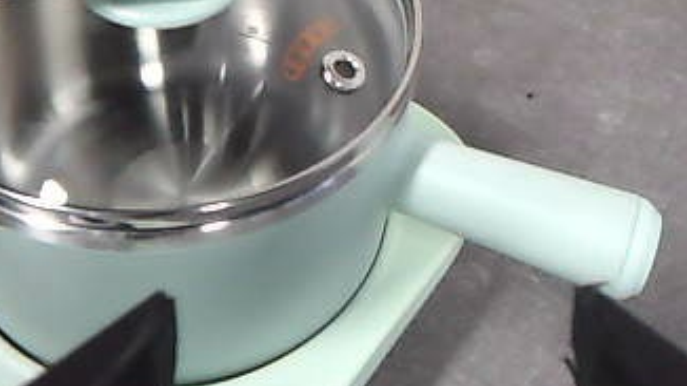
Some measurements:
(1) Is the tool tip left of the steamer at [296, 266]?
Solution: no
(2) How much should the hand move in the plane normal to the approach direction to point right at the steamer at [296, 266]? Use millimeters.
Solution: left 23 millimetres, down 75 millimetres
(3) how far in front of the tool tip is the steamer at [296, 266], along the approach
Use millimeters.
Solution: 135 millimetres
